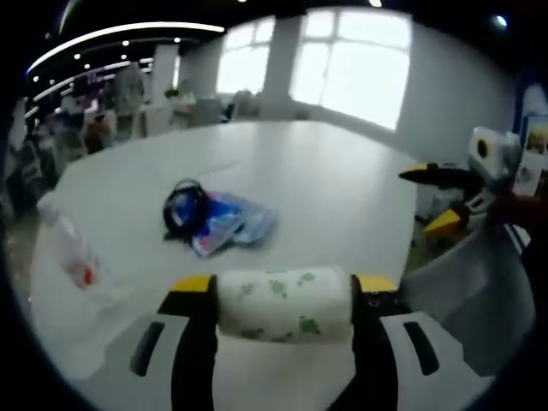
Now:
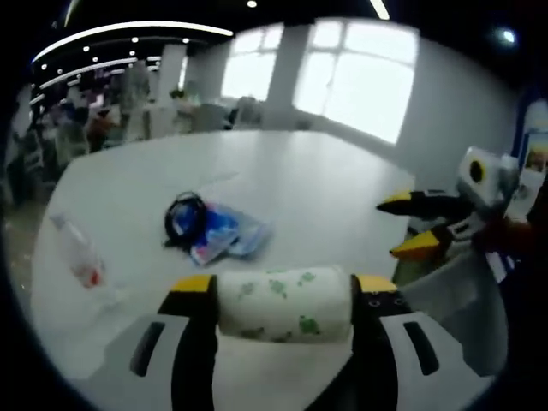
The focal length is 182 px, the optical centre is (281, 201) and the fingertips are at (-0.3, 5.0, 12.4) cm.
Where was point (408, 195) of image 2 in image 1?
[424, 166]
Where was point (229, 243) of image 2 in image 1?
[233, 231]
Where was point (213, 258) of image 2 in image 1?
[217, 247]
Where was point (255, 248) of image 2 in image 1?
[261, 235]
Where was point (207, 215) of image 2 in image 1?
[208, 204]
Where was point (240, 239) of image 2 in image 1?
[245, 226]
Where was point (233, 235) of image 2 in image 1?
[237, 221]
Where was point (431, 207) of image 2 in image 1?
[446, 178]
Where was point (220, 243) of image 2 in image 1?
[224, 232]
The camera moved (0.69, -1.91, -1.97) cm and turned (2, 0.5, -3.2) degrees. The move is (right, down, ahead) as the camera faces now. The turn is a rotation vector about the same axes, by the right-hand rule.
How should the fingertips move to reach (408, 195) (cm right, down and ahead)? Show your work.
In image 1: (424, 166)
Lens distortion: too large to triangulate
Estimated depth ≈ 19.4 cm
Right of the camera ≈ 16.3 cm
Down from the camera ≈ -0.7 cm
From the fingertips = (right, down, depth) - fingertips = (16.3, -0.7, 19.4) - (-0.3, 5.0, 12.4) = (16.6, -5.7, 7.0) cm
Between the fingers? no
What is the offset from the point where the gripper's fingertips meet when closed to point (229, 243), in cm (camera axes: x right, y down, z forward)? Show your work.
In image 1: (233, 231)
Lens distortion: small
Corrected for the turn = (233, 231) rotated by (-2, -0.5, 3.2) degrees = (229, 235)
Shift in y = 235 - 243 = -8 px, too small to triangulate
Estimated depth ≈ 32.0 cm
Right of the camera ≈ -9.7 cm
Down from the camera ≈ 7.8 cm
From the fingertips = (right, down, depth) - fingertips = (-9.7, 7.8, 32.0) - (-0.3, 5.0, 12.4) = (-9.4, 2.8, 19.6) cm
Between the fingers? no
